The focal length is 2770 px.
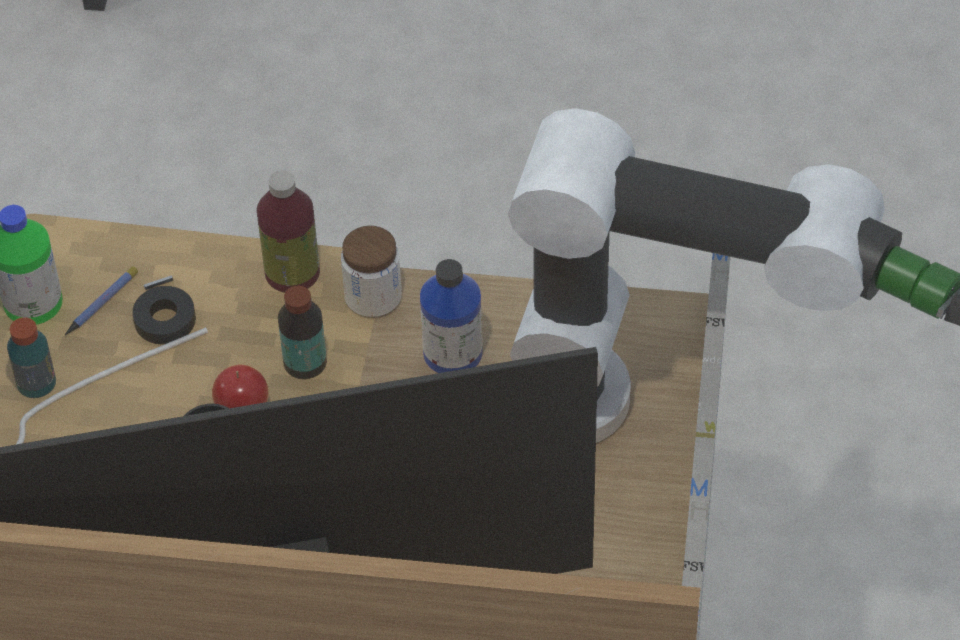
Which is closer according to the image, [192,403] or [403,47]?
[192,403]

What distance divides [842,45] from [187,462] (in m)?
2.345

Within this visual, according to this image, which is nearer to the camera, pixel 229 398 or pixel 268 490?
pixel 268 490

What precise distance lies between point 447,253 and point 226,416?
1.895 m

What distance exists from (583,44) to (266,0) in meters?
0.552

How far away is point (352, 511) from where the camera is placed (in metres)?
2.675

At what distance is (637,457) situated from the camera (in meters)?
3.089

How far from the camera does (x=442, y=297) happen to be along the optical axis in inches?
121.01

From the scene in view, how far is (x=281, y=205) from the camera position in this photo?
3139 mm

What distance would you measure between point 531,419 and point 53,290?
31.85 inches

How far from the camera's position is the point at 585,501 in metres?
2.740

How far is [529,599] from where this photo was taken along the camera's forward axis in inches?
96.76

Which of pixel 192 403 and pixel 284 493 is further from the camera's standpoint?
pixel 192 403

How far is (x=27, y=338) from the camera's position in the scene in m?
3.081

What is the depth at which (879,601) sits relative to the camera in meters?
3.982

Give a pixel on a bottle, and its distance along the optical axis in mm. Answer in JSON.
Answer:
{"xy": [301, 334], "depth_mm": 3098}

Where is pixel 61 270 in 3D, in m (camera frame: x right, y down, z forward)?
(-0.495, -0.059, 3.269)

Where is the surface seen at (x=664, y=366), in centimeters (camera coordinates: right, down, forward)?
(21.1, 5.3, 316.6)
